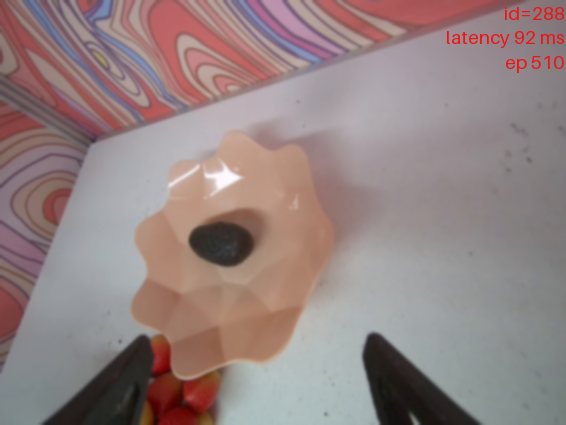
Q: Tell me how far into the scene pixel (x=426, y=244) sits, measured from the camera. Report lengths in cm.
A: 24.8
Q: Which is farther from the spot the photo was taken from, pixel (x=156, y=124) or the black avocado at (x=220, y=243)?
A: pixel (x=156, y=124)
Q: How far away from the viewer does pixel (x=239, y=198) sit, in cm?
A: 32.8
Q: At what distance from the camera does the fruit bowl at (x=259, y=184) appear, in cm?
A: 31.3
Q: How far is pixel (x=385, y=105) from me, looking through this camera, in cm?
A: 31.7
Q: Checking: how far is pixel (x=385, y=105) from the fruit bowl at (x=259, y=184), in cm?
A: 18.6
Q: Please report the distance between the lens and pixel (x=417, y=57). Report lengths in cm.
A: 32.5
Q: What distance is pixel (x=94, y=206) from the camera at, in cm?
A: 48.6
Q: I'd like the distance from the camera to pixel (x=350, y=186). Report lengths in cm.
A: 29.6
